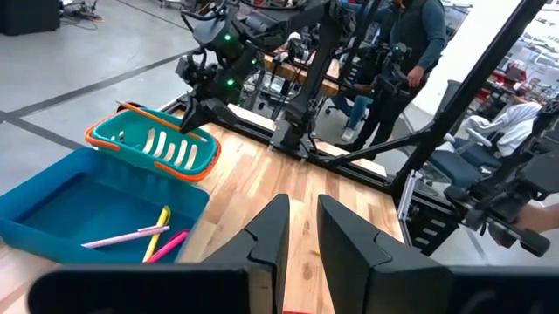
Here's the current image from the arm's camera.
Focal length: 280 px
### Is the spot at (136,200) farther from the camera than the spot at (510,290), or is it the other way around? Tell me briefly.
The spot at (136,200) is further.

### Camera distance of the spot at (225,95)? Tell me briefly.
The depth is 52.1 cm.

### Tell me the distance from the viewpoint to the spot at (495,148). Tell me briefly.
The camera is 275.7 cm from the spot at (495,148).

### Check whether the distance from the camera to the spot at (103,80) is below 400 cm. (Y/N)
Y

